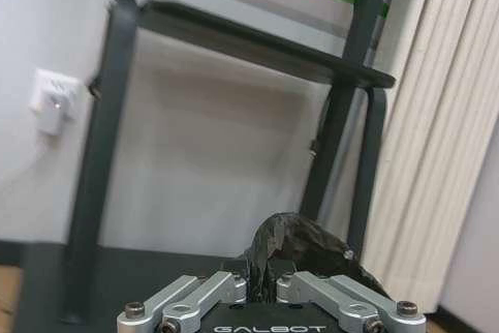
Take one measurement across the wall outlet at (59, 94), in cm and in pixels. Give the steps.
Actual span: about 8.8 cm
Edge pixels: (33, 90), (77, 98)
Apparent span = sqrt((77 - 33)^2 + (98 - 90)^2) = 45 px
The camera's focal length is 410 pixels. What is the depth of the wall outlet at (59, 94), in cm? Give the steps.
Distance from the camera = focal length * actual span / apparent span = 410 * 8.8 / 45 = 80.2 cm
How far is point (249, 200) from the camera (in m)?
1.063
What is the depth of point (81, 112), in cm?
87.5
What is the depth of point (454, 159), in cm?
105.8
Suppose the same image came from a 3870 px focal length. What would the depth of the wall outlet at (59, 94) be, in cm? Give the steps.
Distance from the camera = focal length * actual span / apparent span = 3870 * 8.8 / 45 = 756.8 cm
